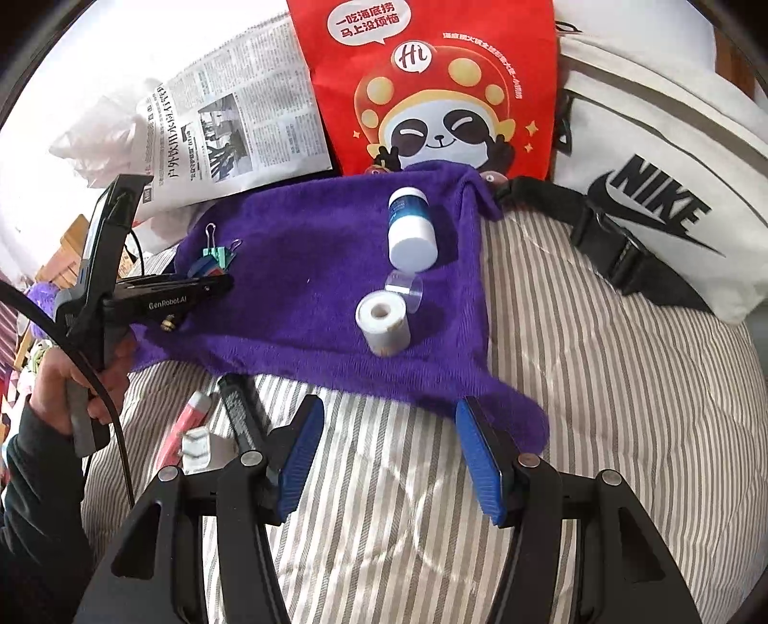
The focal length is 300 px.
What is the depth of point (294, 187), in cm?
29.7
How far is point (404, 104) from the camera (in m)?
0.216
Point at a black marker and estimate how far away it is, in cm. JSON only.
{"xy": [240, 408], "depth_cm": 17.8}
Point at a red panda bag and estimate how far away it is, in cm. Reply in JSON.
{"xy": [432, 87], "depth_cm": 19.7}
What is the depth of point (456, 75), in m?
0.183
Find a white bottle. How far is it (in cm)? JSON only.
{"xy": [412, 228], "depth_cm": 20.6}
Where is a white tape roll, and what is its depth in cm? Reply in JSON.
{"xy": [384, 319], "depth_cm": 16.9}
